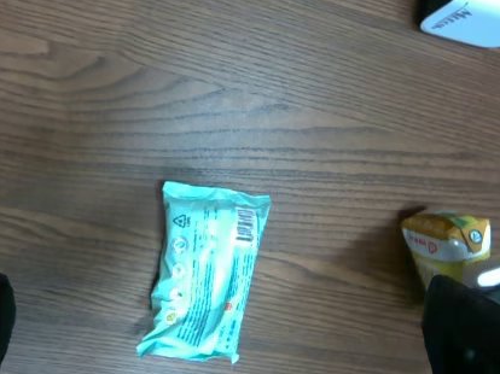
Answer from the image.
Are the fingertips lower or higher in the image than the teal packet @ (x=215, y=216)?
lower

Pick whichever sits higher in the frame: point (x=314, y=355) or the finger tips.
the finger tips

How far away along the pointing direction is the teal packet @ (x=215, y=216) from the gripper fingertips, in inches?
~6.6 inches

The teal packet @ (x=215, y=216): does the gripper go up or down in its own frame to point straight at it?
down

